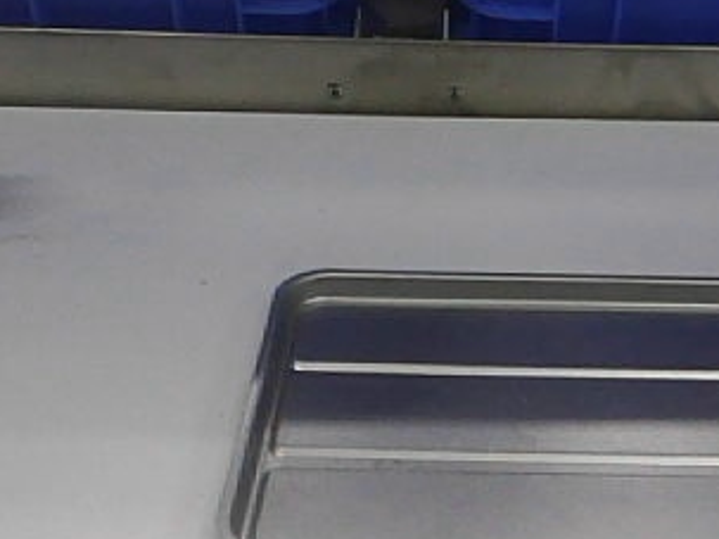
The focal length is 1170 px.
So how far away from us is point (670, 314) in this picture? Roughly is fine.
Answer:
Maybe 42cm.
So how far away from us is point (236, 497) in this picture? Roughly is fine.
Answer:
Maybe 34cm.
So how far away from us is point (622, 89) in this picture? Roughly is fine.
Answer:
Maybe 56cm.
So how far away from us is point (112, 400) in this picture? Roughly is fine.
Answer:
Maybe 39cm.
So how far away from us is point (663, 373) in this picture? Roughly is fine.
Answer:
Maybe 39cm.
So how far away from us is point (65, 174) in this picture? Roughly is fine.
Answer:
Maybe 53cm.
